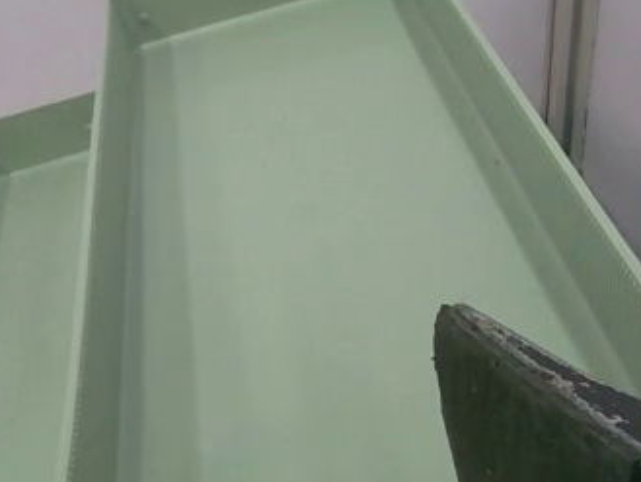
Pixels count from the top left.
Which one is farther, camera-wise: point (636, 432) or point (238, 141)?
Point (238, 141)
Estimate depth: point (320, 443). [centimeters]
Roughly 26.7 cm
Depth check: which is nearer the camera, point (119, 20) or point (67, 438)?
Point (67, 438)
Estimate depth: point (176, 221). [centimeters]
Roughly 35.6 cm
Looking at this photo, what's the depth of point (256, 75) (centimeters)?
Roughly 43.4 cm
Please determine how far apart point (119, 20) and point (176, 221) are. [centimeters]
Roughly 16.0 cm
